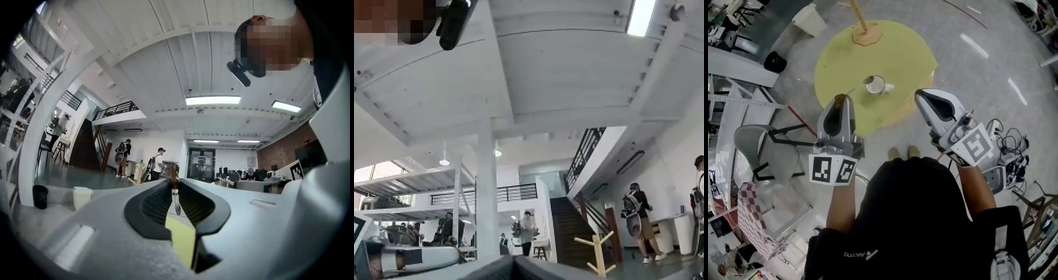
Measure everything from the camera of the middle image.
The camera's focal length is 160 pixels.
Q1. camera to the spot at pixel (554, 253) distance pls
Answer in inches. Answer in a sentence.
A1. The spot at pixel (554, 253) is at a depth of 121.1 inches.

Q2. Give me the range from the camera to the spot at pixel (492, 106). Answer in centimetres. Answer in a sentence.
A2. Along the camera's viewing axis, the spot at pixel (492, 106) is 250.0 centimetres out.

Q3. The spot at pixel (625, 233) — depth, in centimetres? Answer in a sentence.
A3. Relative to the camera, the spot at pixel (625, 233) sits at a depth of 438.4 centimetres.

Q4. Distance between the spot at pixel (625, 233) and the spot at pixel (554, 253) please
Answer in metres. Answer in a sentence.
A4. The spot at pixel (625, 233) and the spot at pixel (554, 253) sit about 3.037 metres from each other.

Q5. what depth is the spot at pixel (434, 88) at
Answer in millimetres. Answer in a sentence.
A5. The range from the camera to the spot at pixel (434, 88) is 2030 millimetres.

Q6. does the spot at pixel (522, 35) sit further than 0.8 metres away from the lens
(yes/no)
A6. yes

